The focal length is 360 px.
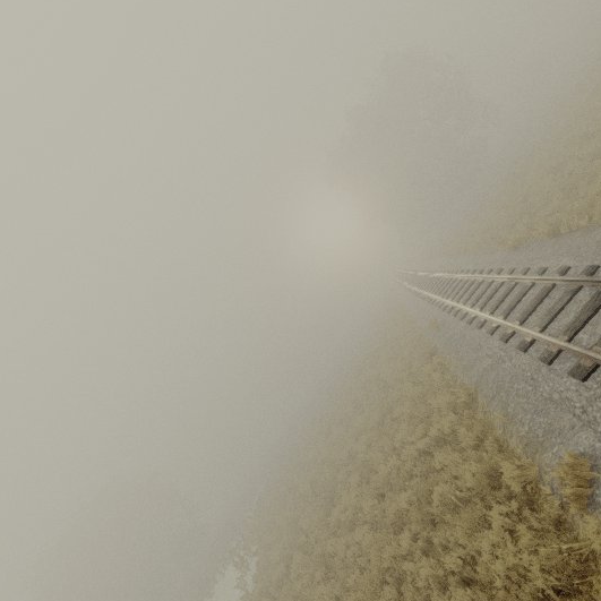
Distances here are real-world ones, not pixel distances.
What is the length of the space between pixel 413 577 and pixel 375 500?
3322mm

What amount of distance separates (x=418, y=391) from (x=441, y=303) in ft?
21.6

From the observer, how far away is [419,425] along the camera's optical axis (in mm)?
11940

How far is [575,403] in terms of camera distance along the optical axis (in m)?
6.51

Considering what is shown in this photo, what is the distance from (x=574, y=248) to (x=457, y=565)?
29.1 ft

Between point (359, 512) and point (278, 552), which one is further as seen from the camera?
point (278, 552)

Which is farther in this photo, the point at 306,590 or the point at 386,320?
the point at 386,320

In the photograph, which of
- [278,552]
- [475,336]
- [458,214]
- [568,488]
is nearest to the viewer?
[568,488]

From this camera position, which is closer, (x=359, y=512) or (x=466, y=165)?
(x=359, y=512)

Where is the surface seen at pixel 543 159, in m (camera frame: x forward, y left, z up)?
(22.50, -14.45, 8.45)

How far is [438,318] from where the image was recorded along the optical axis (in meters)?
19.0

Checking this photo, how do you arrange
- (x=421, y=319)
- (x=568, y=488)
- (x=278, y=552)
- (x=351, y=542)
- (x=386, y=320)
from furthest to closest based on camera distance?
(x=386, y=320) > (x=421, y=319) > (x=278, y=552) > (x=351, y=542) > (x=568, y=488)

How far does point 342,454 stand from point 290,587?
6.19m

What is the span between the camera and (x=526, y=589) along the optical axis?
5.28 metres

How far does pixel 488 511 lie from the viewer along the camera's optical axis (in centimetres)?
699
